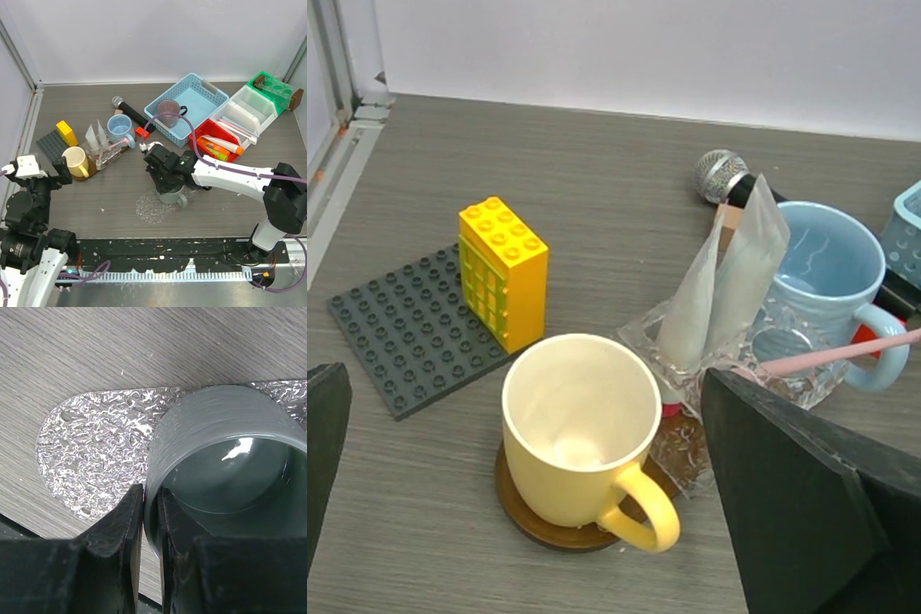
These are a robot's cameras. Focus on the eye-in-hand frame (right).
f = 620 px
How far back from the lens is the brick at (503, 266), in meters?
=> ~0.410 m.
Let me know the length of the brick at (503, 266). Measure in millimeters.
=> ~109 mm.
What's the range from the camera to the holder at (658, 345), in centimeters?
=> ~36.3 cm.
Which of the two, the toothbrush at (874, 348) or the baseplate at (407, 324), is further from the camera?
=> The baseplate.
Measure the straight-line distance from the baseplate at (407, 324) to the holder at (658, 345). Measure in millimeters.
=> ~214 mm.
